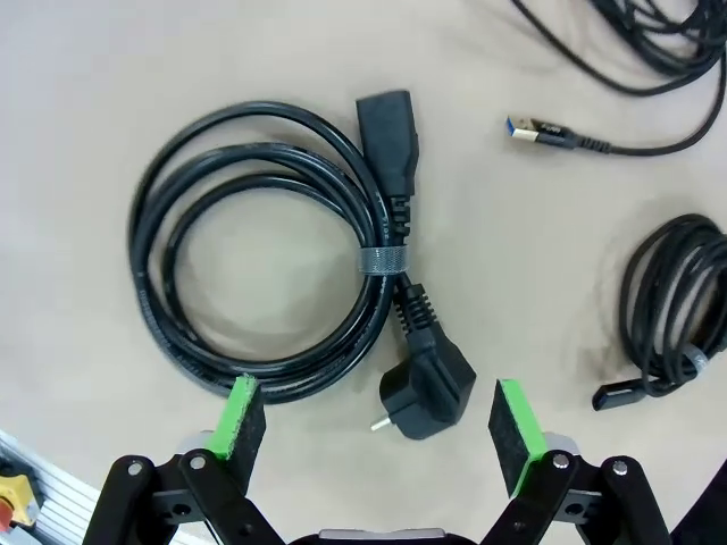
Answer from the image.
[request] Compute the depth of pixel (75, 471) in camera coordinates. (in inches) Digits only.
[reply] 8.5
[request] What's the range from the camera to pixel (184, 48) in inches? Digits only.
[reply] 6.4
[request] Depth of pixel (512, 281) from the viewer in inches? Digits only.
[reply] 7.6
